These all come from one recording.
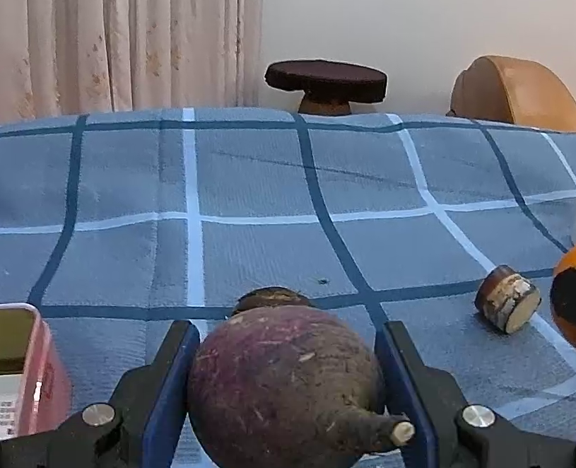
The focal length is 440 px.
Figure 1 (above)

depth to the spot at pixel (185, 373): 10 centimetres
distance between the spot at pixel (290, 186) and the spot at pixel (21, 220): 23 centimetres
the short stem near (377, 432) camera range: 8 centimetres
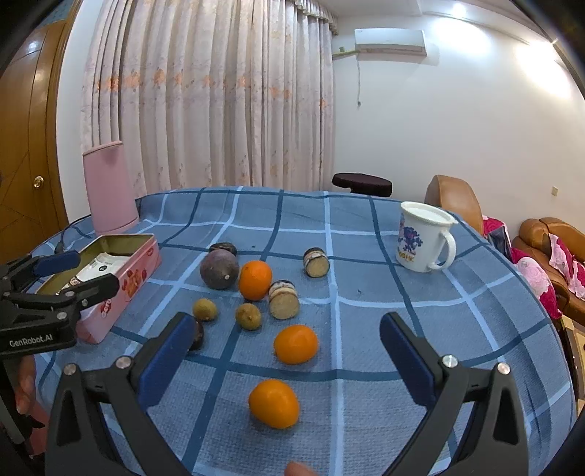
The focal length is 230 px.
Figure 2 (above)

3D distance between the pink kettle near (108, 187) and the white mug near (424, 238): 66 centimetres
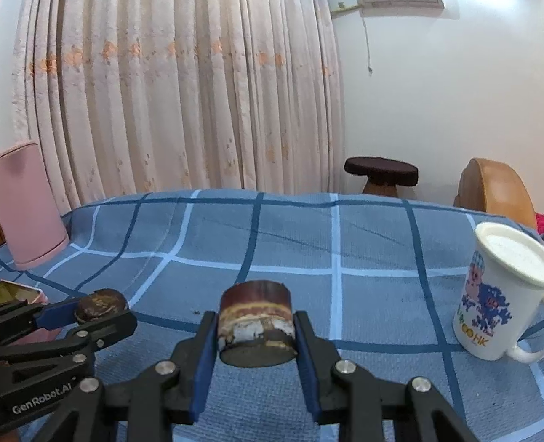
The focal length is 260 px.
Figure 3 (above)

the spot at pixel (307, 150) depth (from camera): 206 centimetres
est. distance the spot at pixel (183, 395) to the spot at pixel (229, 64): 157 centimetres
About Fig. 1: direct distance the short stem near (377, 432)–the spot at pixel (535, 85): 152 centimetres
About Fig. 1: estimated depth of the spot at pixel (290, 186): 37 centimetres
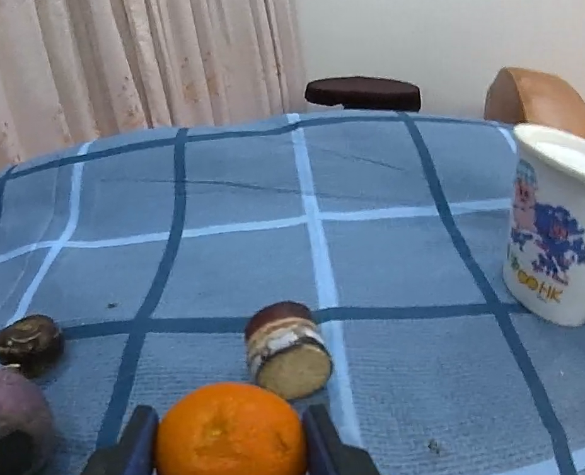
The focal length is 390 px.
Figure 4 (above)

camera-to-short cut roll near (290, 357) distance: 15 centimetres
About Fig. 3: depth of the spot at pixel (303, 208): 34 centimetres
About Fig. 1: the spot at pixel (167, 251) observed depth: 29 centimetres
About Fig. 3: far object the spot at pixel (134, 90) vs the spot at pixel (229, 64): The spot at pixel (229, 64)
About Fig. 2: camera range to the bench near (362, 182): 196 centimetres
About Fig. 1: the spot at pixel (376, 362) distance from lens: 10 centimetres
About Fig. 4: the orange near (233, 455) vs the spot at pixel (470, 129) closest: The orange near (233, 455)
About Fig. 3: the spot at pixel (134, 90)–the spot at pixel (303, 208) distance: 109 centimetres
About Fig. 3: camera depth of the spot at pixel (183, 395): 6 centimetres
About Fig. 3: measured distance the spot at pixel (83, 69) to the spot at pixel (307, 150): 170 centimetres
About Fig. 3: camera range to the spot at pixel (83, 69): 73 centimetres
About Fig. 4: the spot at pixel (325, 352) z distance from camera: 15 centimetres
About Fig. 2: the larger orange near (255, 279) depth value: 25 centimetres
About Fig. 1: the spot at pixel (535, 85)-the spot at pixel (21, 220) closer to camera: The spot at pixel (21, 220)
